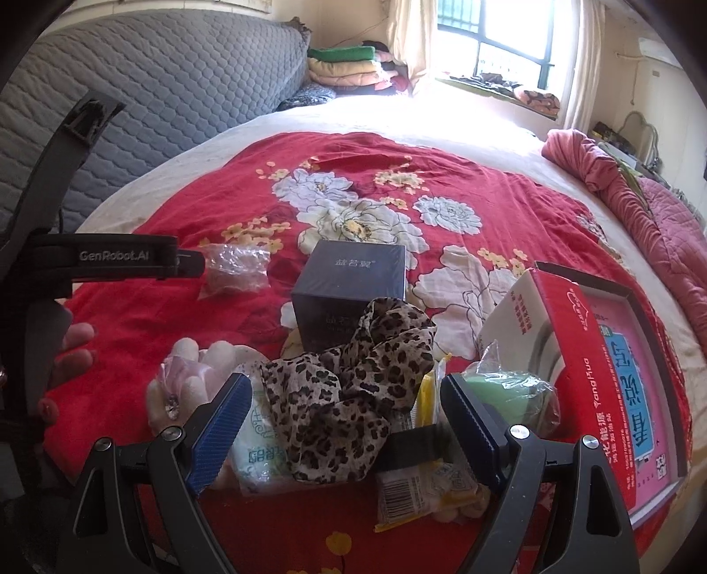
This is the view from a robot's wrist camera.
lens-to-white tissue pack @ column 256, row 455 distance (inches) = 4.7
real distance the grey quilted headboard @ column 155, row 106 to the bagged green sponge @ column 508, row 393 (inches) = 35.0
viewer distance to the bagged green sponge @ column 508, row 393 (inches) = 4.4
